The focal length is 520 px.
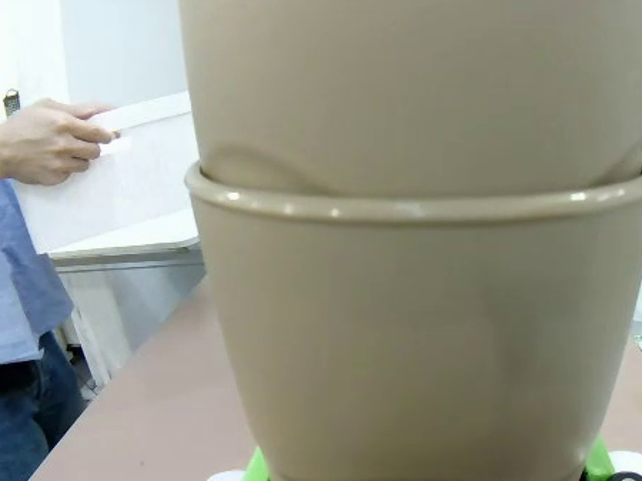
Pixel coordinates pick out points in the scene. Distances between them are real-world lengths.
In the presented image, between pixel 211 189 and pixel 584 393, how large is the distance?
61 millimetres

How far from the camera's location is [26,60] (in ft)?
5.843

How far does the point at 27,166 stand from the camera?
492 millimetres

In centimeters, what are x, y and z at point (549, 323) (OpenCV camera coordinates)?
(2.8, 1.0, 5.9)

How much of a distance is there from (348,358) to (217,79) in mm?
38

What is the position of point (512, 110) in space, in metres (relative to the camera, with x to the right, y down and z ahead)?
(0.020, -0.014, 0.051)

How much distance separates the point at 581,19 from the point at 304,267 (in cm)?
4.2

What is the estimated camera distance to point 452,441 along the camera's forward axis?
6.7 centimetres

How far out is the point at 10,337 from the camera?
23.15 inches

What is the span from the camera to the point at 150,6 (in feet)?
7.716

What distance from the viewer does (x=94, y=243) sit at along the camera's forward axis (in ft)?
3.926

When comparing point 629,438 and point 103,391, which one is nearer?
point 629,438

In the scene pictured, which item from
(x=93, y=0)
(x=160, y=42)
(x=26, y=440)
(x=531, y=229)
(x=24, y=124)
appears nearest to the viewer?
(x=531, y=229)

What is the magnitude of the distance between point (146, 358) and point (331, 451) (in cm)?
59.1

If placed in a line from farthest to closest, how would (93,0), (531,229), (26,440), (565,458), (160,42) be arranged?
(160,42) → (93,0) → (26,440) → (565,458) → (531,229)

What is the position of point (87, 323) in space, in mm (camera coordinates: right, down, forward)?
(-1047, 355, 2134)

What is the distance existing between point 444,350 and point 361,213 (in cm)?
2.0

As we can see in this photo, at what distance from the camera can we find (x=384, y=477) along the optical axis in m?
0.072

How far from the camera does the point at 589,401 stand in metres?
0.070

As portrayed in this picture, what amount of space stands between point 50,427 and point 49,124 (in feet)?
1.613

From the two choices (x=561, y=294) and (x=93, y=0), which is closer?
(x=561, y=294)

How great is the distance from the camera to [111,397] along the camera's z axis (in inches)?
21.00

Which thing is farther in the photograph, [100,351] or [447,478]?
[100,351]
